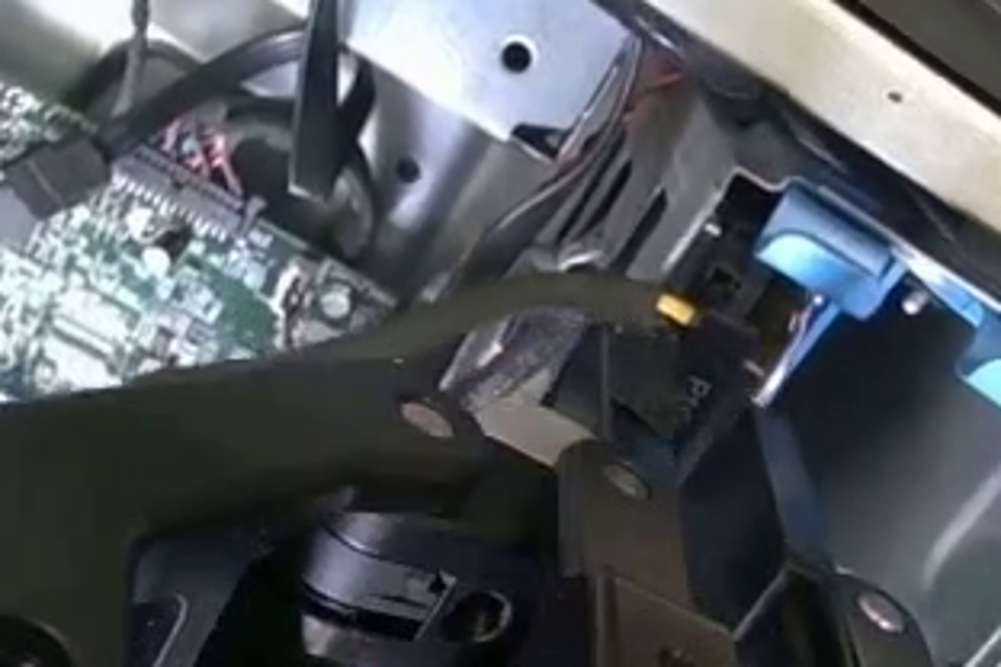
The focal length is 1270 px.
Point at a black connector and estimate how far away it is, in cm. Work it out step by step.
Position in the image: (52, 174)
Edge pixels: (14, 196), (103, 151)
Size in pixels = sqrt((103 - 14)**2 + (196 - 151)**2) = 100 px
True size ~ 2.0 cm
Depth = focal length * true size / size in pixels = 1270 * 2.0 / 100 = 25.4 cm
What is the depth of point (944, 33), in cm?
13.5
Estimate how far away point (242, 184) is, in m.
0.287
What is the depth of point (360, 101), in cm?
26.0
